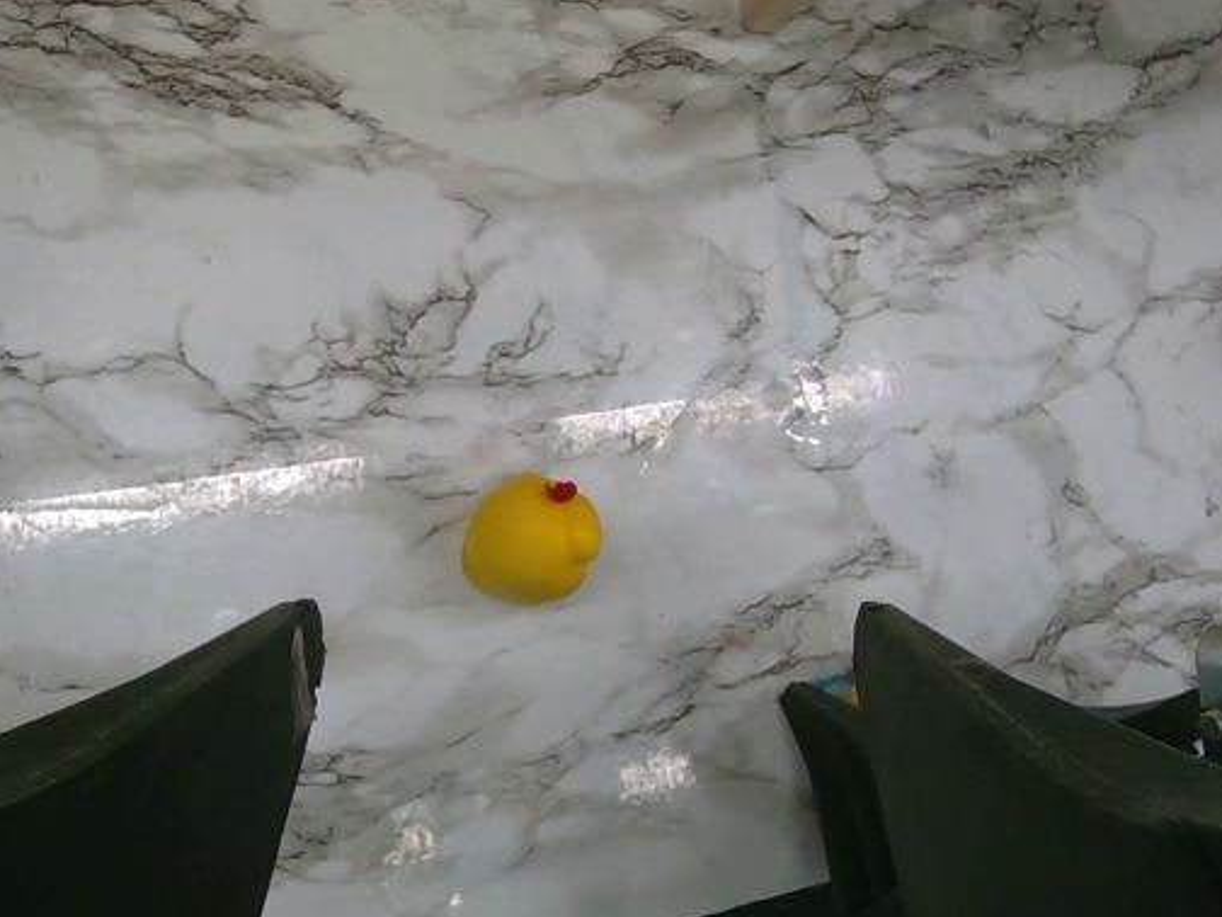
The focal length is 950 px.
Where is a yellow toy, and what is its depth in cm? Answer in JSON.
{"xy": [534, 534], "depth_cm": 26.9}
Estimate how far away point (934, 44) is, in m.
0.382
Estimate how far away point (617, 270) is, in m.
0.338
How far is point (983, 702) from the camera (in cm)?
10.0
